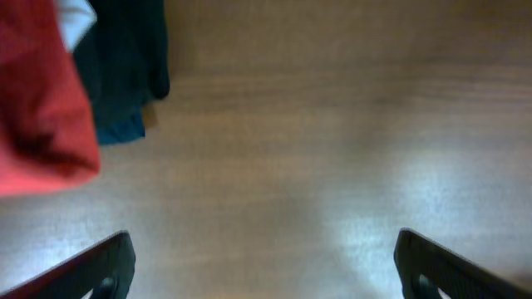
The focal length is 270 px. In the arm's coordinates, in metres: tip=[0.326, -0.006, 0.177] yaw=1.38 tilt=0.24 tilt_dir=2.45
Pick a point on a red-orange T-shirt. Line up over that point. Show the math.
Red-orange T-shirt: at (37, 109)
Going straight down, the gripper lands at: (244, 137)
Offset right in the image ≈ -0.111 m
Offset up in the image ≈ 0.042 m
Image right, in the arm's axes = (cos(yaw), sin(yaw)) = (cos(1.38), sin(1.38)) = (0.190, 0.982)
Image up, in the arm's axes = (-sin(yaw), cos(yaw)) = (-0.982, 0.190)
Move = offset right * image right + offset up * image up = -0.111 * (0.190, 0.982) + 0.042 * (-0.982, 0.190) = (-0.062, -0.101) m
Goal = tip + move = (0.326, -0.006) + (-0.062, -0.101) = (0.264, -0.107) m
Length of the move = sqrt((-0.062)^2 + (-0.101)^2) = 0.119 m
Lined up before moving (within 0.02 m)? 0.119 >= 0.02, so no
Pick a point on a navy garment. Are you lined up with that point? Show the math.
Navy garment: at (125, 75)
Going straight down, the gripper lands at: (244, 137)
Offset right in the image ≈ -0.093 m
Offset up in the image ≈ 0.060 m
Image right, in the arm's axes = (cos(yaw), sin(yaw)) = (cos(1.38), sin(1.38)) = (0.190, 0.982)
Image up, in the arm's axes = (-sin(yaw), cos(yaw)) = (-0.982, 0.190)
Move = offset right * image right + offset up * image up = -0.093 * (0.190, 0.982) + 0.060 * (-0.982, 0.190) = (-0.077, -0.080) m
Goal = tip + move = (0.326, -0.006) + (-0.077, -0.080) = (0.249, -0.086) m
Length of the move = sqrt((-0.077)^2 + (-0.080)^2) = 0.111 m
Lined up (within 0.02 m)? 0.111 >= 0.02, so no
